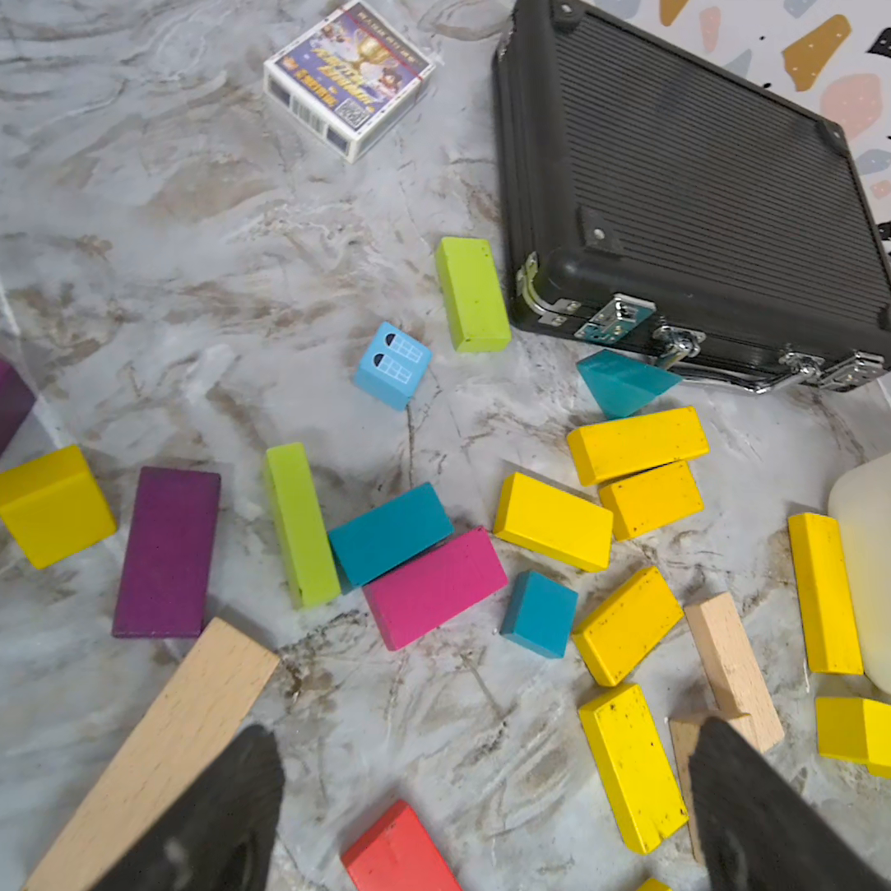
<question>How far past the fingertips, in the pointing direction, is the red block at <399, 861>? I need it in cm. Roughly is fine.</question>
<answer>Approx. 5 centimetres.</answer>
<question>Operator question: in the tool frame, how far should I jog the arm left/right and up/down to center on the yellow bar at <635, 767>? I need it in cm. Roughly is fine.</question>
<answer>7 centimetres to the right, 15 centimetres down.</answer>
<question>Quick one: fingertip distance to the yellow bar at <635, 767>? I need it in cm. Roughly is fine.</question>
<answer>Approx. 20 centimetres.</answer>
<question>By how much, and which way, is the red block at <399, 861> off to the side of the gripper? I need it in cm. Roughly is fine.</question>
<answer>3 centimetres to the left.</answer>
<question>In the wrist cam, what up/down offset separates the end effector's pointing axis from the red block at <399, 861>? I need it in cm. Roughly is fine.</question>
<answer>14 centimetres down.</answer>
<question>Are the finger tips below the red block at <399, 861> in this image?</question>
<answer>No.</answer>
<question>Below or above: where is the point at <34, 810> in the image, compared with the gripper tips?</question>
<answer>Below.</answer>
